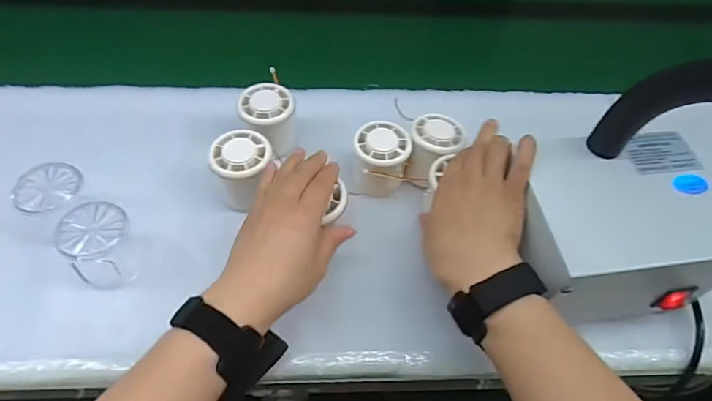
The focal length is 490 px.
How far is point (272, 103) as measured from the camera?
485 mm

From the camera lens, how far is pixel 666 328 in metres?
0.434

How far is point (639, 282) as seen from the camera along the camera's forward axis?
0.453 metres

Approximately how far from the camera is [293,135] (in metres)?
0.523

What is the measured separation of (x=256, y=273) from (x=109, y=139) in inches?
13.16

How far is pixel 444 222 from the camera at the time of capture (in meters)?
0.383

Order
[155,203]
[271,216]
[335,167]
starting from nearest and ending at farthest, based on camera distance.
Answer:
[271,216] → [335,167] → [155,203]

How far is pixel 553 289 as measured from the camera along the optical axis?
0.355 metres

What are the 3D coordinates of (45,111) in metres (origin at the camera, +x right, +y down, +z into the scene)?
(-0.358, -0.102, 0.561)

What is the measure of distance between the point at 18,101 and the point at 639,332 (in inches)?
27.58

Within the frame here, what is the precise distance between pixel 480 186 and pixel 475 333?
0.388ft

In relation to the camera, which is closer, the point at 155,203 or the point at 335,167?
the point at 335,167

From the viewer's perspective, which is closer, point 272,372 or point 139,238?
point 272,372

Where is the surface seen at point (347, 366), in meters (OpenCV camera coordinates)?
(-0.007, 0.135, 0.396)

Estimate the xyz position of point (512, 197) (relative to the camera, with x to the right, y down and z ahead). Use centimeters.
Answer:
(12.2, -0.2, 38.0)

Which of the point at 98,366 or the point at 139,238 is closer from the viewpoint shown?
the point at 98,366

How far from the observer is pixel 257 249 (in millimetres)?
350

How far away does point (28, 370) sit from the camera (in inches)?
14.92

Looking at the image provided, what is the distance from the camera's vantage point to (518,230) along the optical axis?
1.242 feet

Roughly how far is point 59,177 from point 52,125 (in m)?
0.168

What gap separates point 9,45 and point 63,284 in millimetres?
766

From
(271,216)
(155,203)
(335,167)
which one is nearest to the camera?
(271,216)

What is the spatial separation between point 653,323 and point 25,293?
561 millimetres
